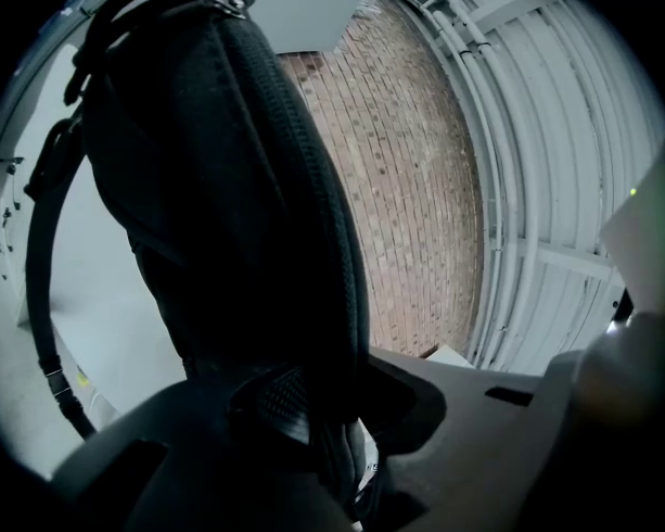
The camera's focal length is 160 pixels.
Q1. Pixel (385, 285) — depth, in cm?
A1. Estimated at 90.4 cm.

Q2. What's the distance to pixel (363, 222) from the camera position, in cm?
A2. 77.3 cm, roughly.

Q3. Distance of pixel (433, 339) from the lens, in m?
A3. About 1.219 m from the camera.

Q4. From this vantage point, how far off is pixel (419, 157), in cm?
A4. It's roughly 77.7 cm from the lens.

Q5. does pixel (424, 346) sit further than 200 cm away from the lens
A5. no

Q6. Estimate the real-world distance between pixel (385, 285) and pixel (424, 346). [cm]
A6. About 80.9 cm.

